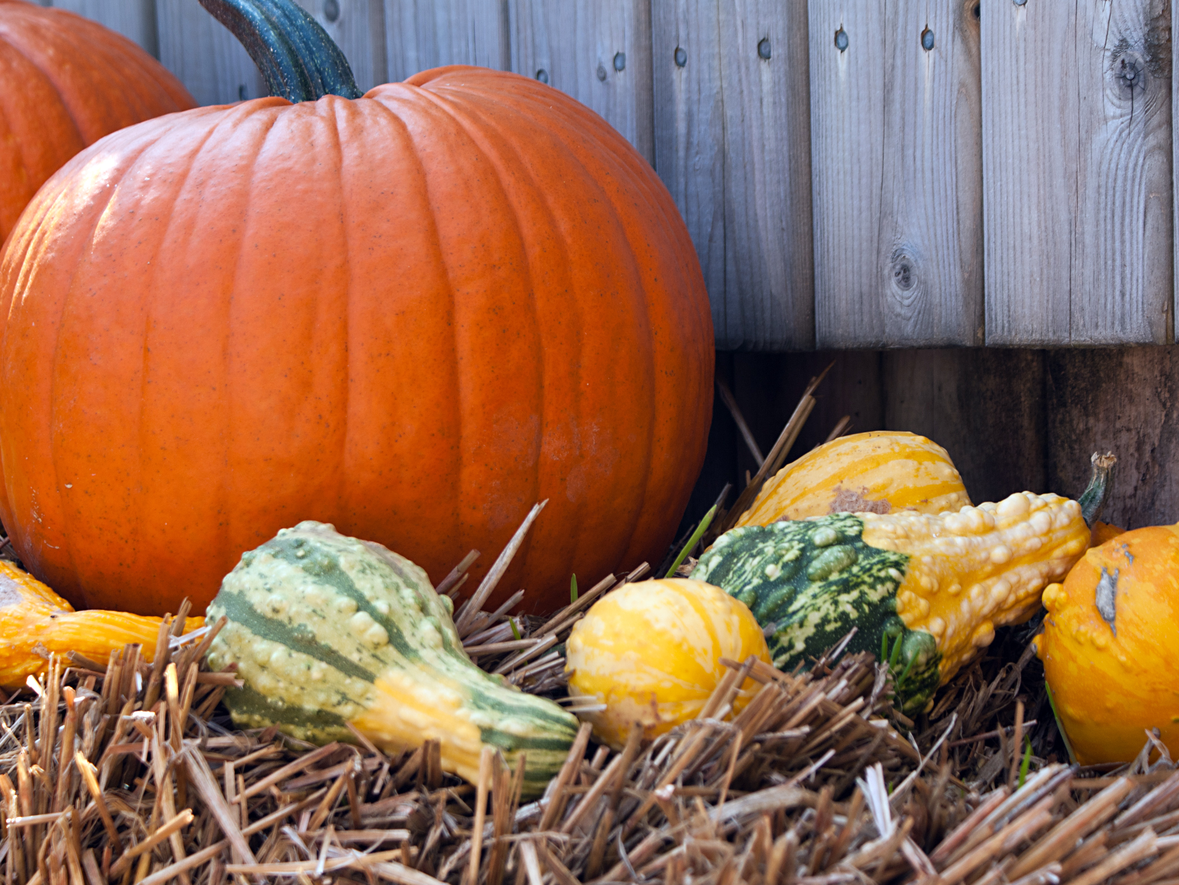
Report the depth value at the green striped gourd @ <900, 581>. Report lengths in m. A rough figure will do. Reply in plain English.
The distance between the lens and the green striped gourd @ <900, 581> is 0.59 metres.

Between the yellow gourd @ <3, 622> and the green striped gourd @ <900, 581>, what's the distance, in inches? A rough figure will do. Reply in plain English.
The straight-line distance between the yellow gourd @ <3, 622> and the green striped gourd @ <900, 581> is 15 inches.

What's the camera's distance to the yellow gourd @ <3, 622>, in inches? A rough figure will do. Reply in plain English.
From where the picture was taken, the yellow gourd @ <3, 622> is about 23 inches away.

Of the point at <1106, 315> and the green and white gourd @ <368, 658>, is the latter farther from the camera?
no

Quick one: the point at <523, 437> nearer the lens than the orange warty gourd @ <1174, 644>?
no

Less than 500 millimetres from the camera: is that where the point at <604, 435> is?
no

